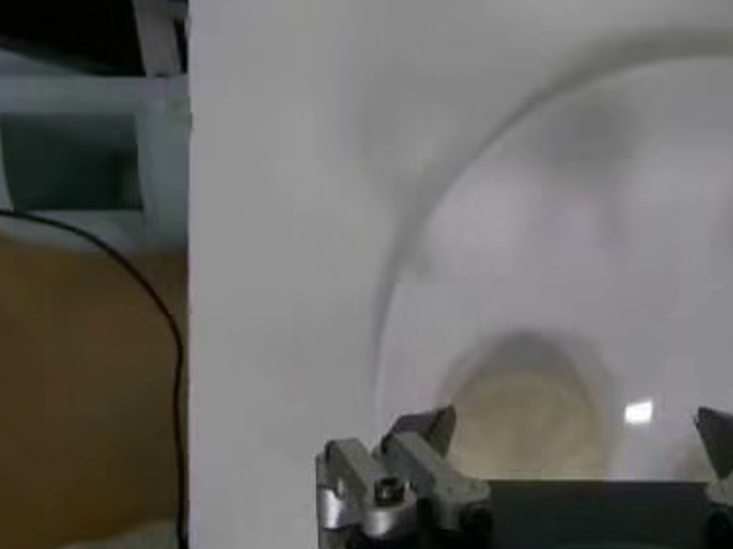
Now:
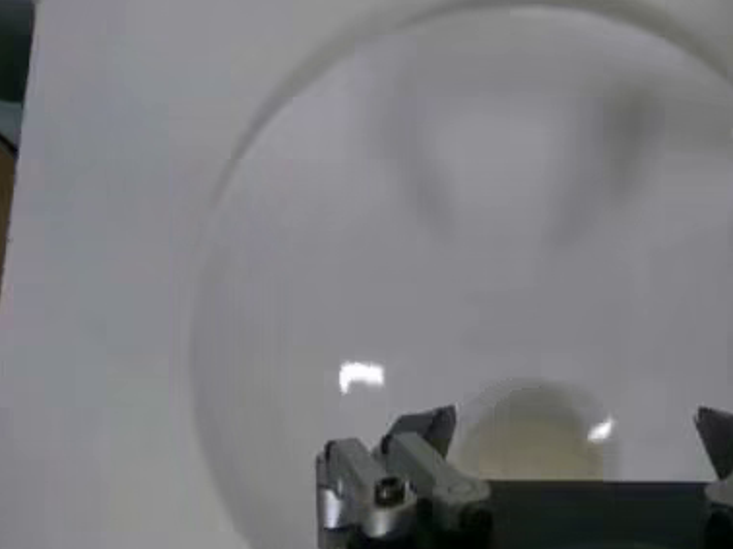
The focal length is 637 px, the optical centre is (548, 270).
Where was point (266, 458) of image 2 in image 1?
hidden
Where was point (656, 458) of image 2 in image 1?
out of view
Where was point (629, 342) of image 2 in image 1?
out of view
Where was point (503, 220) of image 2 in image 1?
[665, 268]
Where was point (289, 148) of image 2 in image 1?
[458, 230]
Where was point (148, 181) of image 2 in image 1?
[320, 280]
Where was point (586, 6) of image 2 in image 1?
[716, 46]
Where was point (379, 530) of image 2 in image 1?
on the gripper
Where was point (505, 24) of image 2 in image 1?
[649, 77]
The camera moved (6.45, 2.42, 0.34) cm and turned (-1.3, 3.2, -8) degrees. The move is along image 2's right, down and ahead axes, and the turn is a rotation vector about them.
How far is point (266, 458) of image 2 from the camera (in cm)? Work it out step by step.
Same point in image 1: hidden, so can't triangulate
Depth ≈ 31.1 cm
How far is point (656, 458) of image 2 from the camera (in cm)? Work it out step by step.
Same point in image 1: out of view, so can't triangulate
Depth ≈ 33.5 cm
